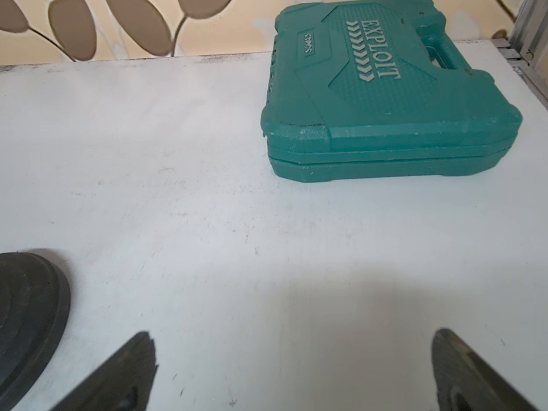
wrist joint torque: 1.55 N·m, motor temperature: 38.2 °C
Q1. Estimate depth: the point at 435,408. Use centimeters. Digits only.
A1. 15.6

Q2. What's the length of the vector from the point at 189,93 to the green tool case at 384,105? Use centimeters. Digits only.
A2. 24.3

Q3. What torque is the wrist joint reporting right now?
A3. The wrist joint torque is 1.55 N·m.

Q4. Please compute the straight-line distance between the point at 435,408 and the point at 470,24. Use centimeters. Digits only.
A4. 44.4

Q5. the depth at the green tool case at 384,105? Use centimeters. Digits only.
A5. 21.8

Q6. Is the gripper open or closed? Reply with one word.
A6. Open

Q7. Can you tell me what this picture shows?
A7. A green case marked EXPLOIT sits on a scuffed white surface in front of a leaf-patterned wall, with a dark rounded object at the left edge and two dark gripper fingers at the bottom.

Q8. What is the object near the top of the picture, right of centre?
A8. It is a green plastic carrying case with the word EXPLOIT on it.

